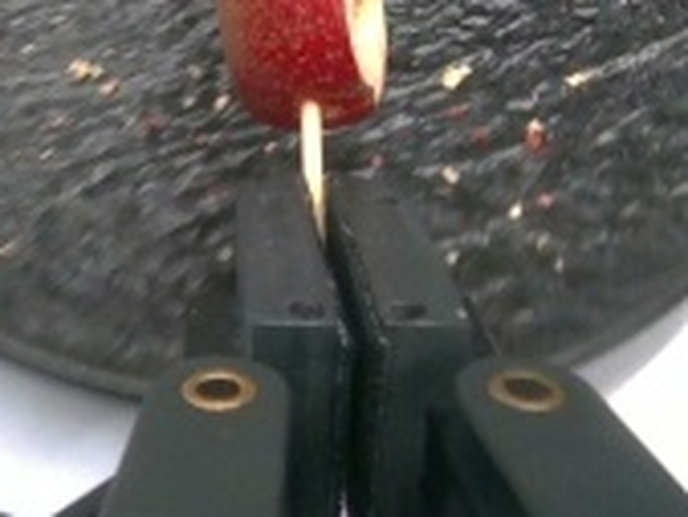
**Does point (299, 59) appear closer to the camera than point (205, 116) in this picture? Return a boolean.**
true

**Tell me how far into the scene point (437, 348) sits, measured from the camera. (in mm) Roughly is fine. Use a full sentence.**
Point (437, 348) is at a depth of 79 mm.

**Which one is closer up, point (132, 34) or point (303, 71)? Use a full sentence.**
Depth-wise, of point (132, 34) and point (303, 71), the nearer is point (303, 71).

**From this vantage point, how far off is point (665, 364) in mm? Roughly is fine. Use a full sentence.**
The camera depth at point (665, 364) is 166 mm.

